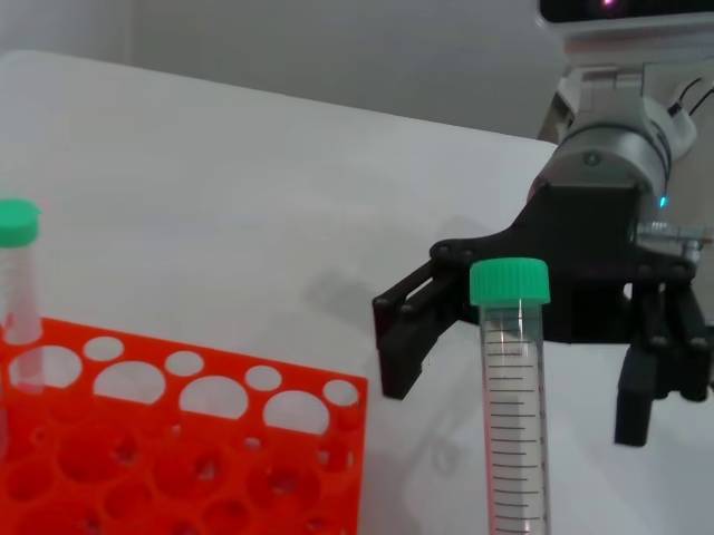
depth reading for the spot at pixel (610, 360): 0.491 meters
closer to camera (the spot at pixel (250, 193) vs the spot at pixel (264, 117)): the spot at pixel (250, 193)
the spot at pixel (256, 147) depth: 0.645 meters
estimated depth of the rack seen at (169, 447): 0.303 meters
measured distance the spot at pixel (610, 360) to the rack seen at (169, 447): 0.327 meters
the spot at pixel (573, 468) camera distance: 0.403 meters
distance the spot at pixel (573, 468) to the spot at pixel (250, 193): 0.332 meters
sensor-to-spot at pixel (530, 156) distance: 0.751 meters
